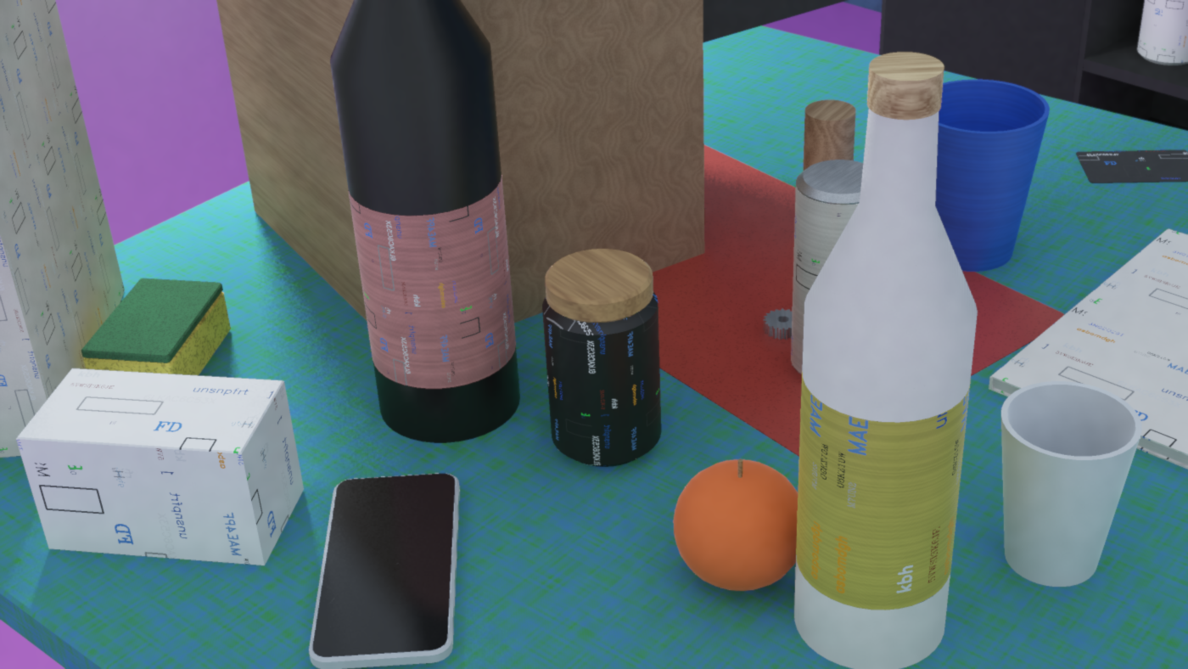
The z-distance from the camera to the jar at (602, 356) is 86.3 centimeters.
Between the phone at (388, 573) and the card at (1134, 165), the object deeper in the scene is the card.
Measured from the camera, the sponge at (161, 328) is 99.2 centimeters away.
Seen from the camera, the spot at pixel (570, 308) lies at a depth of 85.4 centimeters.
Looking at the spot at pixel (904, 300) and the spot at pixel (484, 224), what sits nearer the lens is the spot at pixel (904, 300).
The straight-line distance between the spot at pixel (622, 8) and the jar at (602, 356) is 25.1 centimeters.
